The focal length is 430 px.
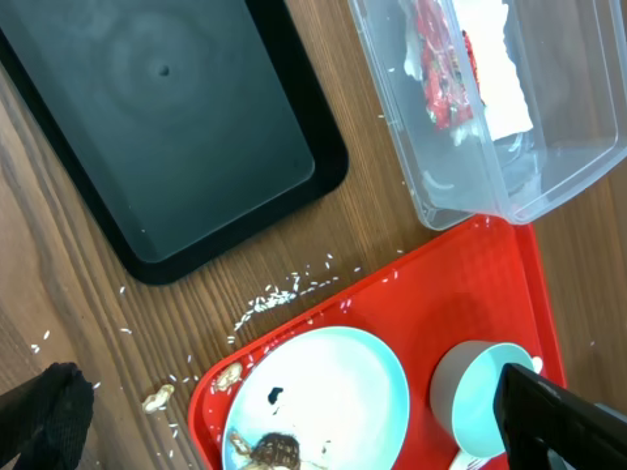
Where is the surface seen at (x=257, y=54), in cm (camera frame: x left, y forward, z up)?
(4.5, 33.9, 14.6)

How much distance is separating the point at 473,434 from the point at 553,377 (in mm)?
180

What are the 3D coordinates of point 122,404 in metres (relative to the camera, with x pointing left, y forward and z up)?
(0.147, 0.316, -0.129)

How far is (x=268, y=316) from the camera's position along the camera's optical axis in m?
0.363

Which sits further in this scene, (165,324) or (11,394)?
(165,324)

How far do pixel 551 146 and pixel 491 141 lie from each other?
0.185 metres

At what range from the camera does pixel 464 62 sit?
0.306 m

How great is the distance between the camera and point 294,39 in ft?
1.095

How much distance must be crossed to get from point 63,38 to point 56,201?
11.1 centimetres

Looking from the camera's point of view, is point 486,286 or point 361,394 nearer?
point 361,394

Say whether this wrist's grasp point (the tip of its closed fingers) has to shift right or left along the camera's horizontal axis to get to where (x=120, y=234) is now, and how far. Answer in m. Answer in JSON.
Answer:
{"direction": "left", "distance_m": 0.136}

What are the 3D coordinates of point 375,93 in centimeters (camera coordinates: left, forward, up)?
(-5.6, 39.4, 13.1)

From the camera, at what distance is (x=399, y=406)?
0.414 m

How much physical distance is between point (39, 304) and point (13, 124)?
123 mm

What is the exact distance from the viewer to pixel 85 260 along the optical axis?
296mm

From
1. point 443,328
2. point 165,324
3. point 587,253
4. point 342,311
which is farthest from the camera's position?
point 587,253

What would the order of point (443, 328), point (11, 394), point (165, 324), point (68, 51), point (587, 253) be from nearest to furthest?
point (11, 394), point (68, 51), point (165, 324), point (443, 328), point (587, 253)

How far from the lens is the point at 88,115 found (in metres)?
0.288

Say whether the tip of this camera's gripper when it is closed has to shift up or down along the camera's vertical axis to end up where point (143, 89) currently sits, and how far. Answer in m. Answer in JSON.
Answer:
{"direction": "up", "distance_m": 0.140}

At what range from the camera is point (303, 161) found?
14.37 inches

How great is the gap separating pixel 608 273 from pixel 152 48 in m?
0.611

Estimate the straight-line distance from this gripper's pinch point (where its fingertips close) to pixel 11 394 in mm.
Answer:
54

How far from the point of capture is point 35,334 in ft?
0.938

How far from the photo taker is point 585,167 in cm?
38.2

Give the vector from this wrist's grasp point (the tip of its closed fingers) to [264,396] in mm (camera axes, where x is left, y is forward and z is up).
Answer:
(37, 264, -104)

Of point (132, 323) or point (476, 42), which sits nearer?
point (132, 323)

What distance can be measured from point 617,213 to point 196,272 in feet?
1.818
